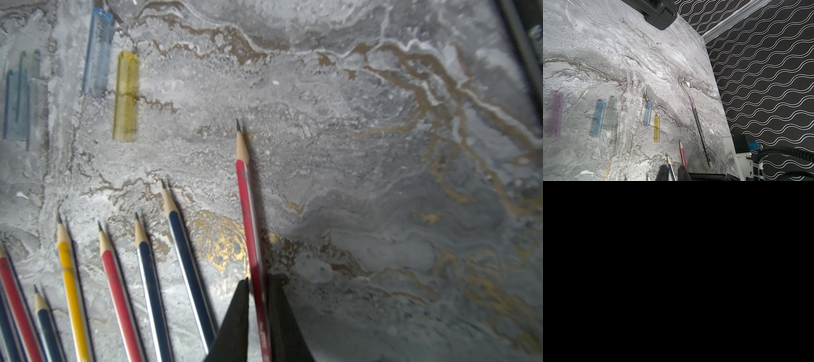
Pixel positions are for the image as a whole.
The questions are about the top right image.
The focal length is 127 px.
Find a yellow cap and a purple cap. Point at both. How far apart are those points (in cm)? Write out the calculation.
Yellow cap: at (656, 129), depth ~ 24.8 cm
Purple cap: at (691, 101), depth ~ 38.6 cm
Difference across the image ~ 10.1 cm
Depth difference = 38.6 - 24.8 = 13.8 cm
Total distance = sqrt(difference across the image**2 + depth difference**2) = sqrt(10.1**2 + 13.8**2) = 17.1 cm
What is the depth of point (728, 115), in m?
0.649
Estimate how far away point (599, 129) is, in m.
0.170
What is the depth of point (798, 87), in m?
0.487
